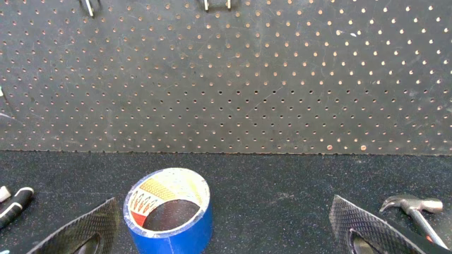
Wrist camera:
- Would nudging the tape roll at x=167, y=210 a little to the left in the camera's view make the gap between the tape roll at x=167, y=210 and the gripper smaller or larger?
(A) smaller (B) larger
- B
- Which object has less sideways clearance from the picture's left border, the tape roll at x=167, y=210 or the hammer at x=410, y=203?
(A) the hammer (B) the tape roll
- B
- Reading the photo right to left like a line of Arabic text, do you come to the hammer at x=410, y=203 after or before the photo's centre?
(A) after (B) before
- B
